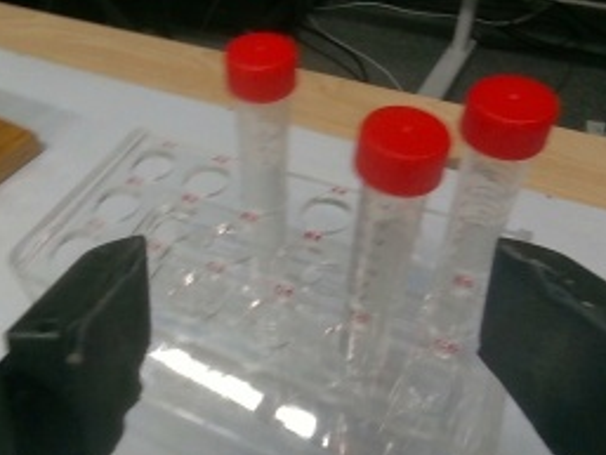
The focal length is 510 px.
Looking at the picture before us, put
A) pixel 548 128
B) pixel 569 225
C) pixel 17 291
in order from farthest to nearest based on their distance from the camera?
pixel 569 225
pixel 17 291
pixel 548 128

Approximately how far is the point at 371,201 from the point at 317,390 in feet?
0.171

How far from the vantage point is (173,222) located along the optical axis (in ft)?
0.584

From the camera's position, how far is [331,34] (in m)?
1.742

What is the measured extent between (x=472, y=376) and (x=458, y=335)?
12 mm

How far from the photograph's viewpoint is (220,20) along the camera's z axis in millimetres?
1496

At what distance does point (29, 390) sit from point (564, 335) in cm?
7.5

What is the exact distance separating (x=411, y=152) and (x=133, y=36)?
42.6 centimetres

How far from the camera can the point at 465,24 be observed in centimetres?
151.4

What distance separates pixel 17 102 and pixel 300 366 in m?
0.324

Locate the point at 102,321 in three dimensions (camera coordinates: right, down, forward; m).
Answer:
(-0.028, 0.013, 0.070)

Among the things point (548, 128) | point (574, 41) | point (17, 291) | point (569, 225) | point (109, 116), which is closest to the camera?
point (548, 128)

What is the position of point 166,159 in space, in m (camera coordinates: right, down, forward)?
(-0.054, -0.027, 0.201)

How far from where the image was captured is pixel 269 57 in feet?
0.462

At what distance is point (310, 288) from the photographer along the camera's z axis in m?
0.158

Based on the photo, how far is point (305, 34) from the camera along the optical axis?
5.693ft

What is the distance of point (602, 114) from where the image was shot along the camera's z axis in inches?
55.09

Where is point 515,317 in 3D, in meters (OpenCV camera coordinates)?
(0.036, 0.015, 0.089)

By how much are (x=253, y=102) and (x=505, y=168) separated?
6.9 centimetres

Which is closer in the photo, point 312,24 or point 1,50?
point 1,50

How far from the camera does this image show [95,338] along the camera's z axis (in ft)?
0.223

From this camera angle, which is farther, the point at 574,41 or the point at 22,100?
the point at 574,41

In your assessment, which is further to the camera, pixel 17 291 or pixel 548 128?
pixel 17 291
